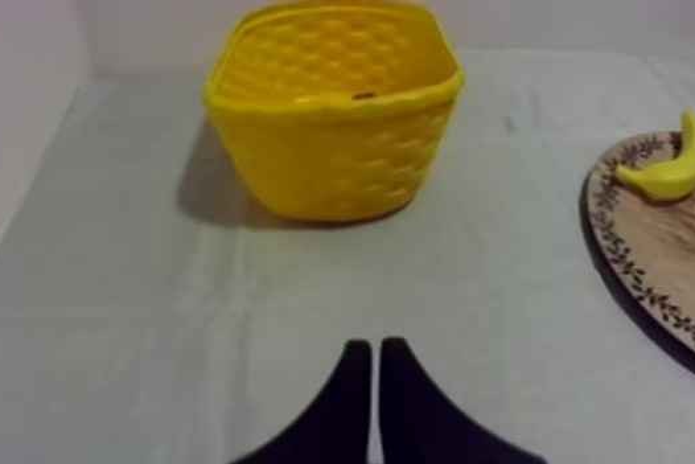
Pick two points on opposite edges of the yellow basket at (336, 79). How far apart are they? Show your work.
True size ≈ 17.0 cm
Opposite edges: (209, 114), (450, 111)
Size in pixels = √((450 − 209)² + (114 − 111)²) = 241 px
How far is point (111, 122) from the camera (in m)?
0.552
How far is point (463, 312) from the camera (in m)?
0.343
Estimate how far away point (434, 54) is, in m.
0.419
